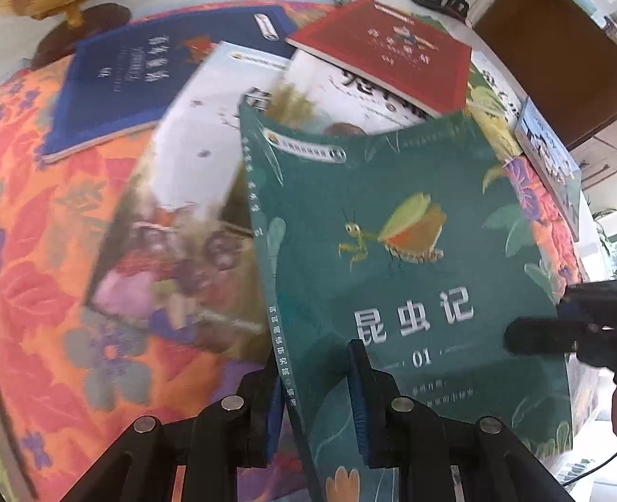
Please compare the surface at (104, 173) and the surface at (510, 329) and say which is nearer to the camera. the surface at (510, 329)
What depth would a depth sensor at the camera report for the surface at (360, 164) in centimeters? 16.1 cm
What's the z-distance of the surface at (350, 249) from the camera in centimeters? 14.2 cm
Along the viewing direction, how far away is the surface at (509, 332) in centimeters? 11.7 cm
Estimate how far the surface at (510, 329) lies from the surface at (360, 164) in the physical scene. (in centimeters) 12.1 cm
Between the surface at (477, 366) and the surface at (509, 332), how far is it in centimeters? 2.4 cm
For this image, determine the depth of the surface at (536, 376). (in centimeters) 11.2 cm
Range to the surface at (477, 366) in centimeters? 11.9 cm
